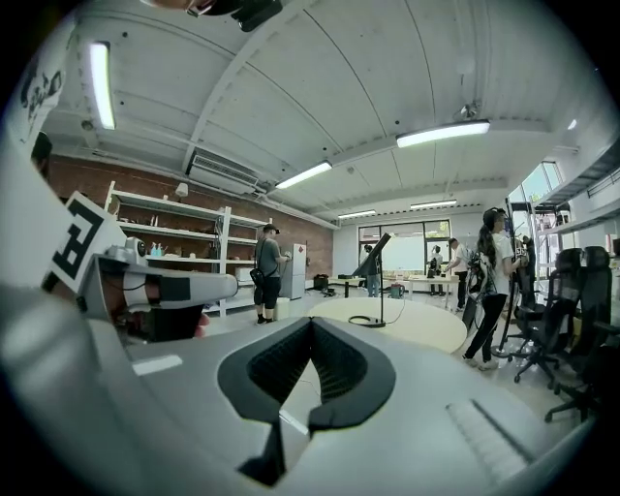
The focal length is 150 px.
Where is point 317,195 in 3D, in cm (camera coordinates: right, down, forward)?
(11.2, -125.4, 339.1)

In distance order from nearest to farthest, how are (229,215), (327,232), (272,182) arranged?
(229,215) → (272,182) → (327,232)

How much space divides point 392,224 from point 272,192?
374.5 centimetres

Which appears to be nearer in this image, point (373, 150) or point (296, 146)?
point (373, 150)

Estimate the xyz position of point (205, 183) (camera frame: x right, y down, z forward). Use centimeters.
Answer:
(-190.9, -114.1, 214.8)

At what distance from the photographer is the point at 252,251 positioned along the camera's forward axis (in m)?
2.893

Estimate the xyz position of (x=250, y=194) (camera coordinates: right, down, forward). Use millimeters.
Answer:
(-1301, -1111, 2819)

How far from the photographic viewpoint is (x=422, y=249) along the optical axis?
3.785m

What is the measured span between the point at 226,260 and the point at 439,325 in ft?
8.125

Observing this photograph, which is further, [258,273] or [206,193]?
[206,193]

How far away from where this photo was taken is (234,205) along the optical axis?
269.8 cm

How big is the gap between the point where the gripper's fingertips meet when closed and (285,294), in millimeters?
3330

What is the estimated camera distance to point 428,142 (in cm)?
136.2

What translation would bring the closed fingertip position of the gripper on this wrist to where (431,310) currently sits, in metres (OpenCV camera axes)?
(0.751, 0.343, 0.615)

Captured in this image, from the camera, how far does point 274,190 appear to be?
9.021 ft

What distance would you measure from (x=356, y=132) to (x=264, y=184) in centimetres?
199.2

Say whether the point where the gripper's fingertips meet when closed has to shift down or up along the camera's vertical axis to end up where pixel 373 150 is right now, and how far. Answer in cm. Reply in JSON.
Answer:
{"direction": "up", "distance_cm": 124.7}

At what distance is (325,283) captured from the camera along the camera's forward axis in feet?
13.561

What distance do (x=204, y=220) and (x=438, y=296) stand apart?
546.7 cm

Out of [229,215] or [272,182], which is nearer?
[229,215]

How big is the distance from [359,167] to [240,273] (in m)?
2.659

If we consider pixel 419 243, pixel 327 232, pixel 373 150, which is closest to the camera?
pixel 373 150

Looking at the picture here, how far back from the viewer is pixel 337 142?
1.670 m

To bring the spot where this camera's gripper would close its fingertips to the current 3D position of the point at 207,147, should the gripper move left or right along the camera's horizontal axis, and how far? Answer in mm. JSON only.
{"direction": "left", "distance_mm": 1405}

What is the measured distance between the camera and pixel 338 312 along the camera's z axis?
2.782 ft

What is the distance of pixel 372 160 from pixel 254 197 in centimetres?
235.2

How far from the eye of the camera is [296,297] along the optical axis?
3.212 m
